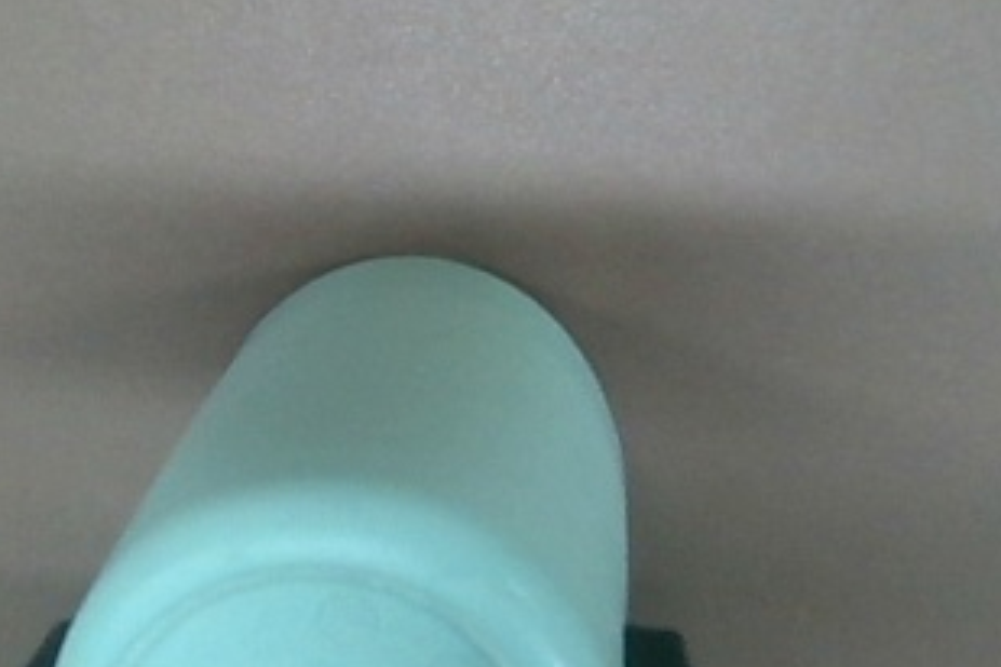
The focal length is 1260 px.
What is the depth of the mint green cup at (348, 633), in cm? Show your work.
Actual size ≈ 5.4 cm
Opposite edges: (72, 633), (620, 633)
Size in pixels = 620 - 72 = 548 px
Depth = focal length * actual size / size in pixels = 1260 * 5.4 / 548 = 12.4 cm
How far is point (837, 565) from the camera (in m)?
0.197
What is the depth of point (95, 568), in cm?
20.4
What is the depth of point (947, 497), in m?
0.195
